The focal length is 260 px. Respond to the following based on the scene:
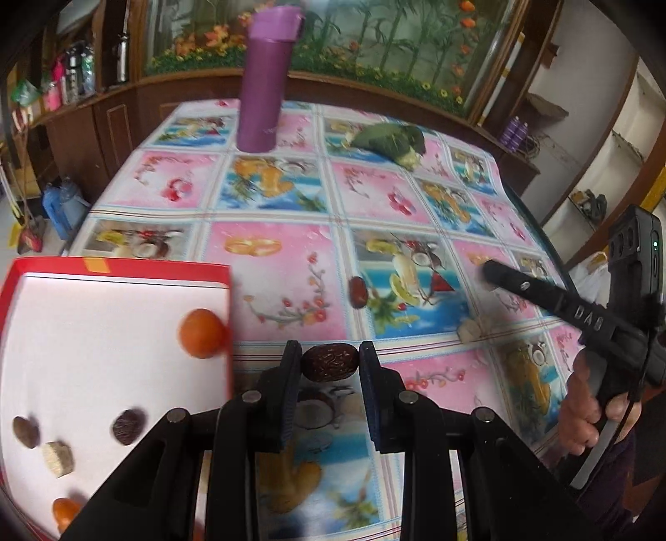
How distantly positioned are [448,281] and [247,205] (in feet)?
0.793

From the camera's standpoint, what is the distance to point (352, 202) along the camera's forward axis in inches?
12.15

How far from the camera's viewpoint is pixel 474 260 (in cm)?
30.6

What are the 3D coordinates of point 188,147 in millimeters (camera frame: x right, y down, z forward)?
(-218, -207, 311)

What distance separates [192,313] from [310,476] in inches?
5.26

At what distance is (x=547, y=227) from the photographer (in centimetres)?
104.5

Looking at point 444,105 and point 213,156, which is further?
point 444,105

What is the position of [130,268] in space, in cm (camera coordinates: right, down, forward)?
(-15.9, -1.0, 15.9)

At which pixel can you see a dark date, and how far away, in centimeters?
(330, 362), 11.5 centimeters

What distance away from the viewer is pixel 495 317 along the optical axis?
0.846ft

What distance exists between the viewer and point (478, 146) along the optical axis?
45.66 inches

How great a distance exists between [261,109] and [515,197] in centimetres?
62.4

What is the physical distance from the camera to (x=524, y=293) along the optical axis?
0.139m

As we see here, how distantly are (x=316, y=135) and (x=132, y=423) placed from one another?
472 millimetres

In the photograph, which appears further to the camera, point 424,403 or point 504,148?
point 504,148

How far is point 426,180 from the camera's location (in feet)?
1.340

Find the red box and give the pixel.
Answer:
(227,316)

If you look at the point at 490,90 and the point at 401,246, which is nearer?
the point at 401,246

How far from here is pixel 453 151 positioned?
489 millimetres
